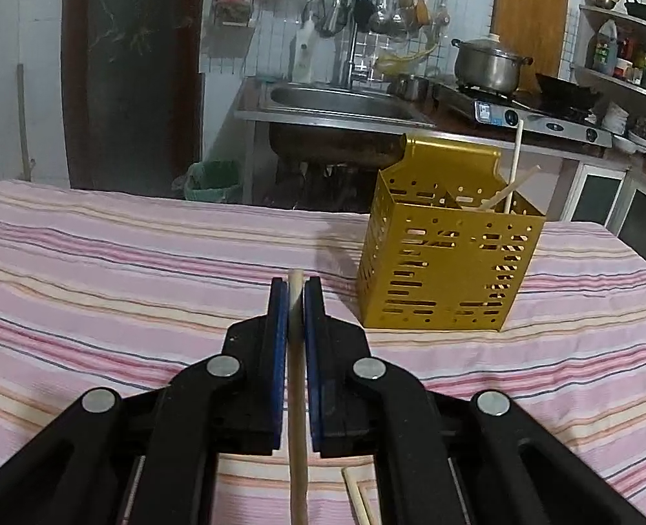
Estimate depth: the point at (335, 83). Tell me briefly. Around 1.42 m.
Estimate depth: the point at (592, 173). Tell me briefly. Around 1.24 m.
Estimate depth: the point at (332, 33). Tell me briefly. Around 1.30 m.
